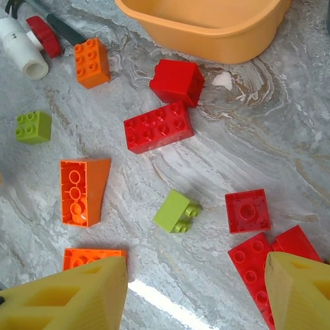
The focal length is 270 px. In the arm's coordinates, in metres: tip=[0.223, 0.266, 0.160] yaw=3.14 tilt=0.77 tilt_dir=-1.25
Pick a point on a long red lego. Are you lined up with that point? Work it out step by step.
Long red lego: at (254, 272)
Where the gripper would land, going straight down: (244, 252)
Gap right in the picture ~ 0.006 m
Gap up in the picture ~ -0.014 m
Picture right, in the arm's axes = (cos(yaw), sin(yaw)) = (cos(3.14), sin(3.14)) = (-1.000, 0.002)
Picture up, in the arm's axes = (-sin(yaw), cos(yaw)) = (-0.002, -1.000)
Move = gap right * picture right + gap up * picture up = 0.006 * (-1.000, 0.002) + (-0.014) * (-0.002, -1.000) = (-0.006, 0.014) m
Goal = tip + move = (0.223, 0.266) + (-0.006, 0.014) = (0.217, 0.280) m
Distance to move = sqrt((-0.006)**2 + 0.014**2) = 0.015 m
Lined up (within 0.02 m)? 0.015 < 0.02, so yes
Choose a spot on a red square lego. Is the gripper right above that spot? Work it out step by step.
Red square lego: at (247, 211)
Where the gripper would land, going straight down: (244, 252)
Gap right in the picture ~ 0.005 m
Gap up in the picture ~ 0.031 m
Picture right, in the arm's axes = (cos(yaw), sin(yaw)) = (cos(3.14), sin(3.14)) = (-1.000, 0.002)
Picture up, in the arm's axes = (-sin(yaw), cos(yaw)) = (-0.002, -1.000)
Move = gap right * picture right + gap up * picture up = 0.005 * (-1.000, 0.002) + 0.031 * (-0.002, -1.000) = (-0.005, -0.031) m
Goal = tip + move = (0.223, 0.266) + (-0.005, -0.031) = (0.218, 0.235) m
Distance to move = sqrt((-0.005)**2 + (-0.031)**2) = 0.031 m
Lined up (within 0.02 m)? 0.031 >= 0.02, so no
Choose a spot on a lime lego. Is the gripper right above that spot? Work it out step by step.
Lime lego: at (176, 211)
Where the gripper would land, going straight down: (244, 252)
Gap right in the picture ~ -0.050 m
Gap up in the picture ~ 0.033 m
Picture right, in the arm's axes = (cos(yaw), sin(yaw)) = (cos(3.14), sin(3.14)) = (-1.000, 0.002)
Picture up, in the arm's axes = (-sin(yaw), cos(yaw)) = (-0.002, -1.000)
Move = gap right * picture right + gap up * picture up = -0.050 * (-1.000, 0.002) + 0.033 * (-0.002, -1.000) = (0.050, -0.033) m
Goal = tip + move = (0.223, 0.266) + (0.050, -0.033) = (0.273, 0.233) m
Distance to move = sqrt(0.050**2 + (-0.033)**2) = 0.060 m
Lined up (within 0.02 m)? 0.060 >= 0.02, so no
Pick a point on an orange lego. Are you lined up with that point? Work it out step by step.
Orange lego: at (92, 62)
Where the gripper would land, going straight down: (244, 252)
Gap right in the picture ~ -0.149 m
Gap up in the picture ~ 0.202 m
Picture right, in the arm's axes = (cos(yaw), sin(yaw)) = (cos(3.14), sin(3.14)) = (-1.000, 0.002)
Picture up, in the arm's axes = (-sin(yaw), cos(yaw)) = (-0.002, -1.000)
Move = gap right * picture right + gap up * picture up = -0.149 * (-1.000, 0.002) + 0.202 * (-0.002, -1.000) = (0.149, -0.202) m
Goal = tip + move = (0.223, 0.266) + (0.149, -0.202) = (0.372, 0.064) m
Distance to move = sqrt(0.149**2 + (-0.202)**2) = 0.251 m
Lined up (within 0.02 m)? 0.251 >= 0.02, so no
